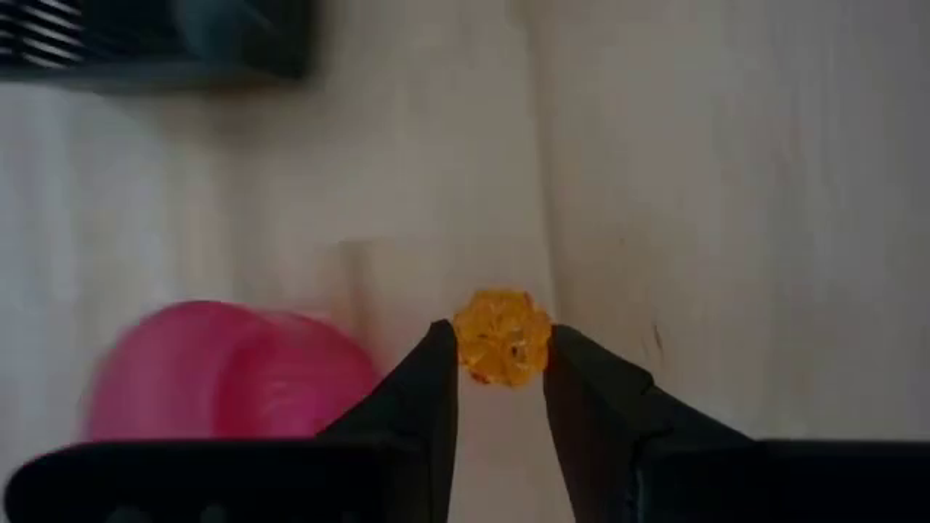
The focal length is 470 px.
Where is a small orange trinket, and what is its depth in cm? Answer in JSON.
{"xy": [503, 337], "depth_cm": 10.3}
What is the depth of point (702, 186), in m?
0.15
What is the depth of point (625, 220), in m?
0.16
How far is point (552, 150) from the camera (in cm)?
16.5
